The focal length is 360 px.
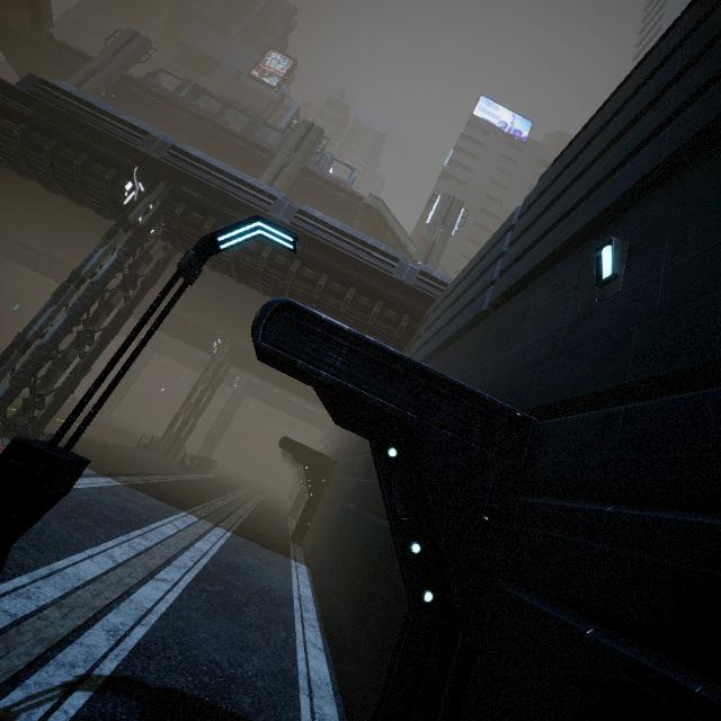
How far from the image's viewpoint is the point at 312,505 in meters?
20.5

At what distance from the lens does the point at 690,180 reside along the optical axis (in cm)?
420

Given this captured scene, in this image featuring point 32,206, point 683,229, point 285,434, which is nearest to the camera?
point 683,229

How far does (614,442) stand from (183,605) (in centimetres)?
843

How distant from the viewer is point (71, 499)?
10586 millimetres

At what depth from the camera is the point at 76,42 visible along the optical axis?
60031 mm

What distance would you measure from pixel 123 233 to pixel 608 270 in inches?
683

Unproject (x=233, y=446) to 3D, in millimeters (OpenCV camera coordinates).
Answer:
(-23555, 16017, 67000)

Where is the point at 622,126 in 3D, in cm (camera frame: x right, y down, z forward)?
(438, -391, 602)

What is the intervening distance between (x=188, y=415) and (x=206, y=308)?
32.4 feet

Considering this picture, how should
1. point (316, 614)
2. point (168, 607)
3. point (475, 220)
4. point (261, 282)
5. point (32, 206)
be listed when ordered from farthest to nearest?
point (475, 220), point (32, 206), point (261, 282), point (316, 614), point (168, 607)

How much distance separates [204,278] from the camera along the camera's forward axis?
24.1 m

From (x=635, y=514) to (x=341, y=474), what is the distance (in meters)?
16.3

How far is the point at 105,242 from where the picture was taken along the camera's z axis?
14.7 meters

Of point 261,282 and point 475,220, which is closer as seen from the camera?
point 261,282

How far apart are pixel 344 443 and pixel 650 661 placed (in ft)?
75.0

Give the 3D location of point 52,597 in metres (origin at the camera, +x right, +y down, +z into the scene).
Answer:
(-4.95, 3.81, 5.80)

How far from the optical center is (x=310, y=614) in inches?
402

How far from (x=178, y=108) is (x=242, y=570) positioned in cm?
3777

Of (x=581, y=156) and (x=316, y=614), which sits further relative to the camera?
(x=316, y=614)

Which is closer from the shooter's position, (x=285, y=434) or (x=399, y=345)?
(x=399, y=345)

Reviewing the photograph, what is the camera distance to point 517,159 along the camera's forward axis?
56.9 m

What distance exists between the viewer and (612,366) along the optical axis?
3705mm
